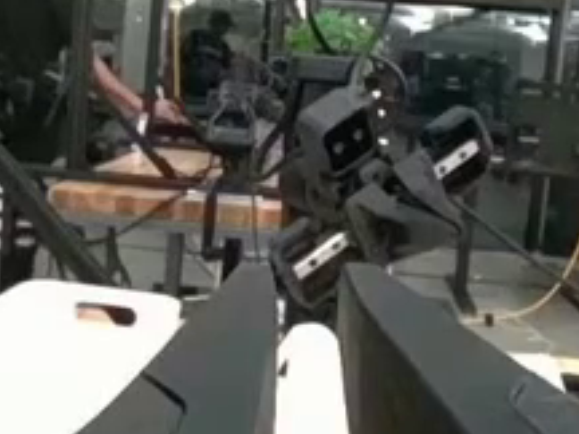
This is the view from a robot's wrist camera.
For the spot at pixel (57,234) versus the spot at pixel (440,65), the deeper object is the spot at pixel (440,65).
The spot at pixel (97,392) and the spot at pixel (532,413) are 51.9 cm apart.
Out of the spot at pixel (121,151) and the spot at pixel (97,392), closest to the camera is the spot at pixel (97,392).
